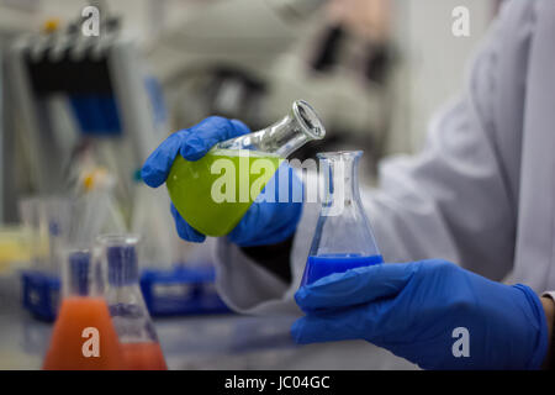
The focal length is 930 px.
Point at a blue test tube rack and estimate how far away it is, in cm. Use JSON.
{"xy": [154, 290], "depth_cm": 108.1}
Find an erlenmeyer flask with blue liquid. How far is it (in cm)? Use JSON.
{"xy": [341, 221], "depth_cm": 70.8}
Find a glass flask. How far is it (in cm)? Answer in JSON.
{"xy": [237, 172], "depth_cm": 70.9}
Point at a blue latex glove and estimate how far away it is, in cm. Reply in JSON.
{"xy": [427, 315], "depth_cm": 66.3}
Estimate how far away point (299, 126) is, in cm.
69.2
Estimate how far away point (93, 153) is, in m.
1.392
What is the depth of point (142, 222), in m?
1.181
